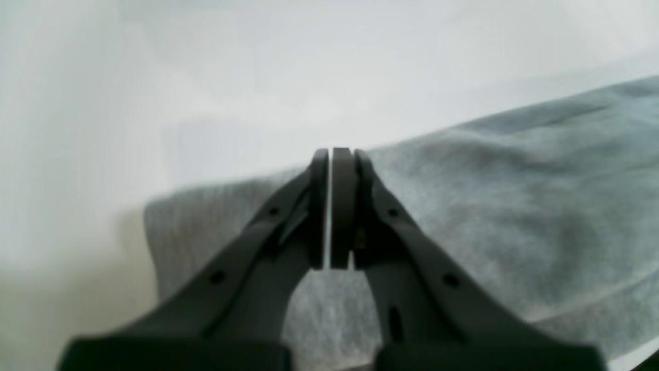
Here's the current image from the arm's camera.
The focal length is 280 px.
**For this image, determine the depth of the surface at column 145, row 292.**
Around 168 mm.

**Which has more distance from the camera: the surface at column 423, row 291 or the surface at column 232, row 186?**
The surface at column 232, row 186 sits farther back.

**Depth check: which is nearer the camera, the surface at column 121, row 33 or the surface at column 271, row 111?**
The surface at column 271, row 111, by the look of it.

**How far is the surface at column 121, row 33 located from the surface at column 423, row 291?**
276 mm or so.

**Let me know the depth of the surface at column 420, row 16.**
The depth is 190 mm.

